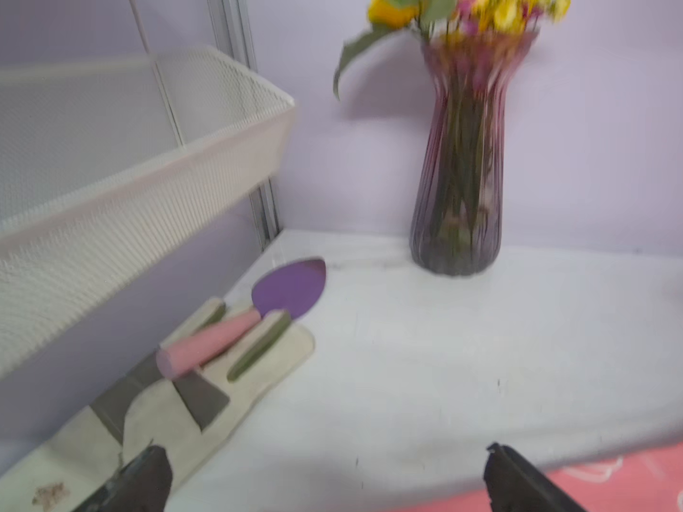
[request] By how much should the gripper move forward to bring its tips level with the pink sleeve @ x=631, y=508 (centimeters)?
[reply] about 5.1 cm
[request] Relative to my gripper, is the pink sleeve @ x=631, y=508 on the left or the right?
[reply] right
